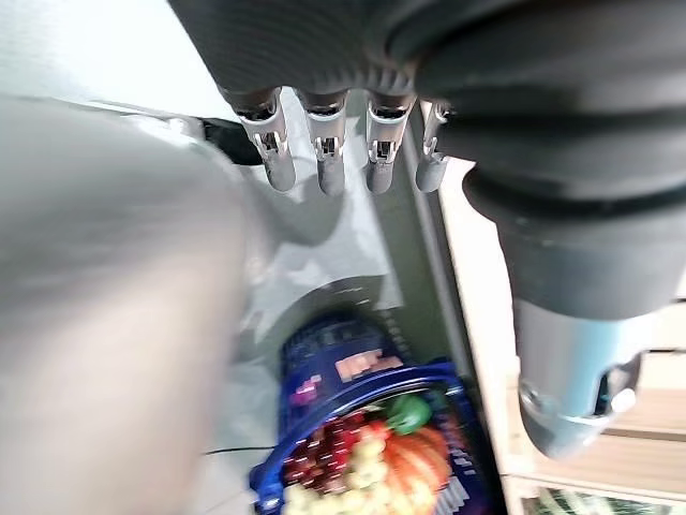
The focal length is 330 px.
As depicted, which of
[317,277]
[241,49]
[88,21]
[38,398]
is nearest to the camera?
[241,49]

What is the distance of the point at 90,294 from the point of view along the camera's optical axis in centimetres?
12.0

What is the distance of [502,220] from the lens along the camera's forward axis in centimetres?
6.1

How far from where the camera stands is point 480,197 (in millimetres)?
67

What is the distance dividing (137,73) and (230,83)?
628 millimetres

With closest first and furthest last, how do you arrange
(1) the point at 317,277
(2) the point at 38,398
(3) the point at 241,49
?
(3) the point at 241,49 < (2) the point at 38,398 < (1) the point at 317,277

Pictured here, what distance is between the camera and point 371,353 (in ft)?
1.891

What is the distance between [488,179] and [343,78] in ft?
0.135

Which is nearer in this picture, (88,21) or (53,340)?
(53,340)

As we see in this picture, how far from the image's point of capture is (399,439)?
66.4 centimetres

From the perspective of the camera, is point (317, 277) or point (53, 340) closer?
point (53, 340)

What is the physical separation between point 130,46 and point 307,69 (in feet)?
2.160

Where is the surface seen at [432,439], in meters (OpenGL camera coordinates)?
(0.160, -0.318, -0.667)

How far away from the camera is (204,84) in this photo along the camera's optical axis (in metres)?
0.583

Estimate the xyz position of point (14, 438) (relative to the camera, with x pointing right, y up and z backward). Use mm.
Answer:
(-87, -42, -86)

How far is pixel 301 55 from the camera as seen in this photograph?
0.231 feet

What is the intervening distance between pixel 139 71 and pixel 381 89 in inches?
25.78

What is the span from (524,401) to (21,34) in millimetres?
783

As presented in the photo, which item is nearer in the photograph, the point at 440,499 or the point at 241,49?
the point at 241,49

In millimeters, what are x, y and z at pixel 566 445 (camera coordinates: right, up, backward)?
(46, -36, -73)

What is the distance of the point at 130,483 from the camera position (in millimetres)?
106

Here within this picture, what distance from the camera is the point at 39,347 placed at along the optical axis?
0.102 m
